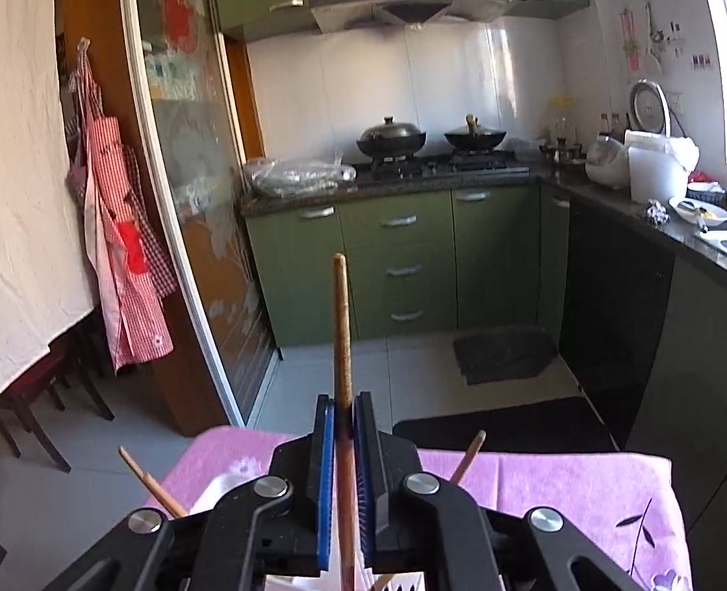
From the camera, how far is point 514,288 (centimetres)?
176 cm
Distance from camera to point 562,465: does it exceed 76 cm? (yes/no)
no
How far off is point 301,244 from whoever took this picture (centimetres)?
169 cm
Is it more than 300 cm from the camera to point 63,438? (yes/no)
no
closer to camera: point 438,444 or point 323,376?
point 438,444
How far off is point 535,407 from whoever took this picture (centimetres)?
141 cm
